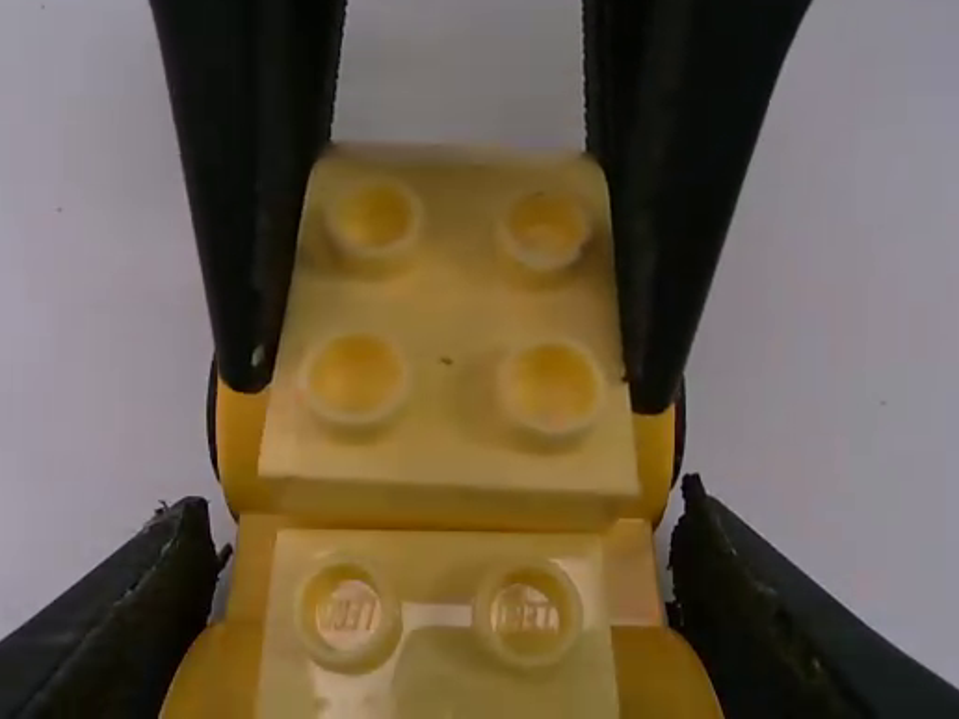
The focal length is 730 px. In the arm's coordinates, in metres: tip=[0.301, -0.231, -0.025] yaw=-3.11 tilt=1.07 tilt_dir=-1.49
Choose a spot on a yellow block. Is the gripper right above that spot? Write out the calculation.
Yellow block: at (454, 322)
Spot straight below the gripper: (430, 543)
Offset right in the picture: about 0.006 m
Offset up in the picture: about 0.011 m
Picture right, in the arm's axes = (cos(yaw), sin(yaw)) = (cos(-3.11), sin(-3.11)) = (-1.000, -0.032)
Picture up, in the arm's axes = (-sin(yaw), cos(yaw)) = (0.032, -1.000)
Move = offset right * picture right + offset up * picture up = 0.006 * (-1.000, -0.032) + 0.011 * (0.032, -1.000) = (-0.006, -0.011) m
New position = tip + move = (0.301, -0.231) + (-0.006, -0.011) = (0.295, -0.242) m
Length of the move = sqrt((-0.006)^2 + (-0.011)^2) = 0.013 m
Lined up (within 0.02 m)? 0.013 < 0.02, so yes
